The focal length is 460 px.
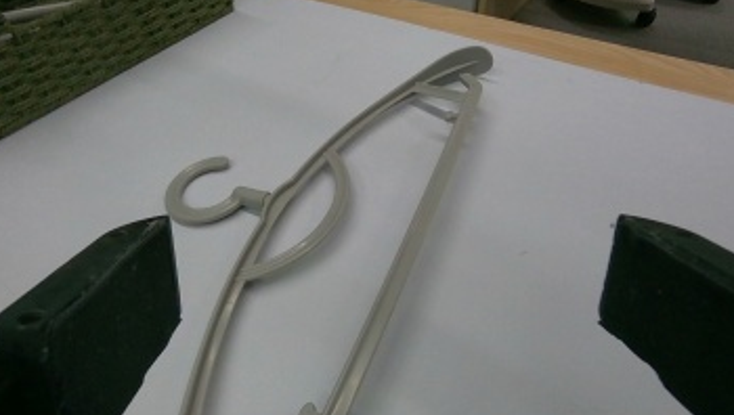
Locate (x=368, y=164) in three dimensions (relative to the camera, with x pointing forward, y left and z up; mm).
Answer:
(331, 0, 31)

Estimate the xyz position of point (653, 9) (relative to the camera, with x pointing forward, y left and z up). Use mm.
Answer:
(1607, -992, 689)

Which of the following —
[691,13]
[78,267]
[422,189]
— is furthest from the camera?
[691,13]

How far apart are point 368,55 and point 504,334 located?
11.75 inches

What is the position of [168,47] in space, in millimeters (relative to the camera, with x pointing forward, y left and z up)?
(473, 211, 171)

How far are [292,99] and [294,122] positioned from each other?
0.110 feet

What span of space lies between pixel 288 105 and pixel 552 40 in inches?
11.24

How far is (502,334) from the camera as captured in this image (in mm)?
238

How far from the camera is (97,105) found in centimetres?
40.5

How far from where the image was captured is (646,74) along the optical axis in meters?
0.424

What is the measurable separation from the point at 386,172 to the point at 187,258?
14.5 centimetres

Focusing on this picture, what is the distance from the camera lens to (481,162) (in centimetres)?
32.8

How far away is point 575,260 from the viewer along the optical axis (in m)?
0.267

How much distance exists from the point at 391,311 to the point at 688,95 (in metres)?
0.316

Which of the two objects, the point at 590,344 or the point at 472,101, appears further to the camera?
the point at 472,101

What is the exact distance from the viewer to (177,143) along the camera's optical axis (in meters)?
0.361

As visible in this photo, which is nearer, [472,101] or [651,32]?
[472,101]

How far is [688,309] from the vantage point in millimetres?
75

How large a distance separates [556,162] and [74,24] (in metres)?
0.419

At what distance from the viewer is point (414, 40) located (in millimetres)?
450

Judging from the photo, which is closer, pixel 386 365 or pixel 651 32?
pixel 386 365

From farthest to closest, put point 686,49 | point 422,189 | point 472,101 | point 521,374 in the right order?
1. point 686,49
2. point 472,101
3. point 422,189
4. point 521,374

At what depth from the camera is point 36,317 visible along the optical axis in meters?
0.060
